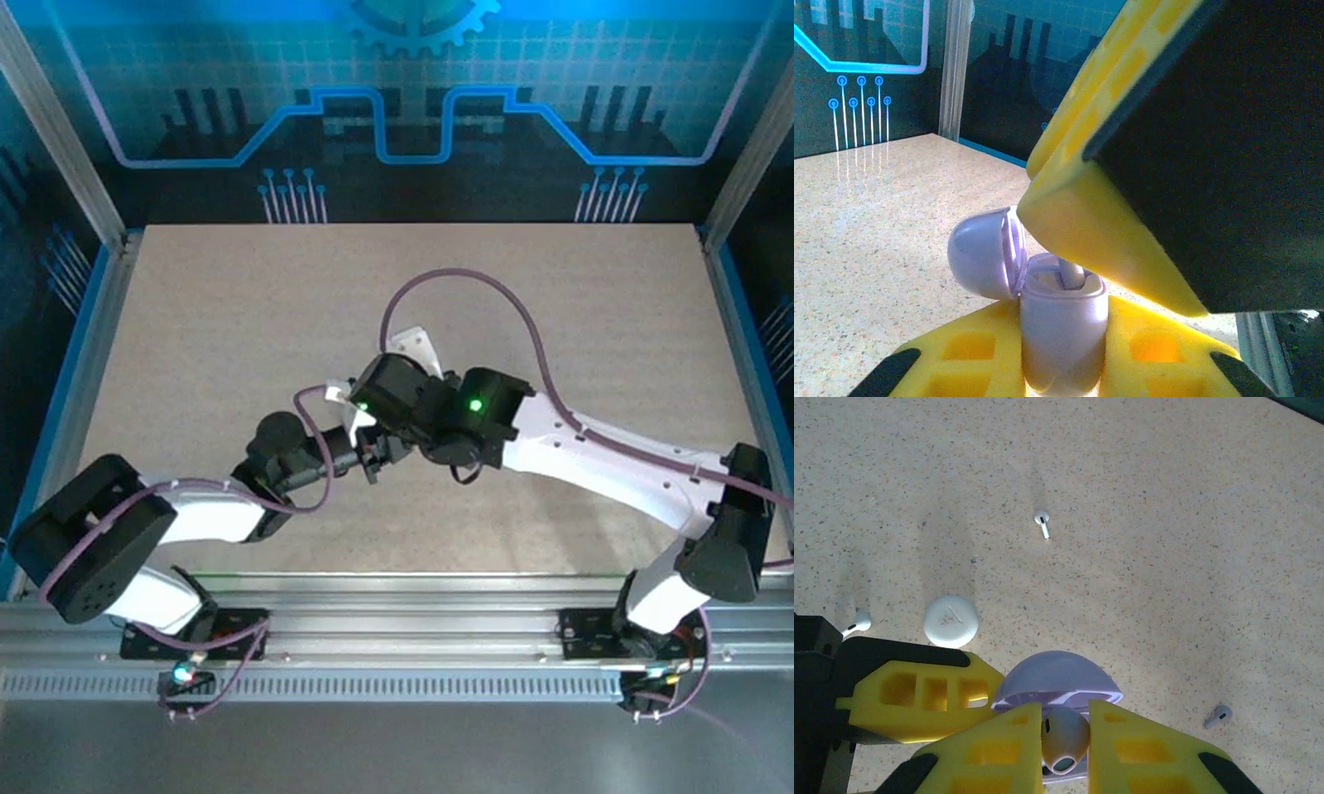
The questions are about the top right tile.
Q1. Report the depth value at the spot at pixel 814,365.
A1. 24.7 cm

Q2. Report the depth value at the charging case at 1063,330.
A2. 6.6 cm

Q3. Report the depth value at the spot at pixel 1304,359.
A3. 34.8 cm

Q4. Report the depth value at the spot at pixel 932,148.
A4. 70.2 cm

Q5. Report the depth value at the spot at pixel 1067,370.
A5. 6.7 cm

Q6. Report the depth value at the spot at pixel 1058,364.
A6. 6.6 cm

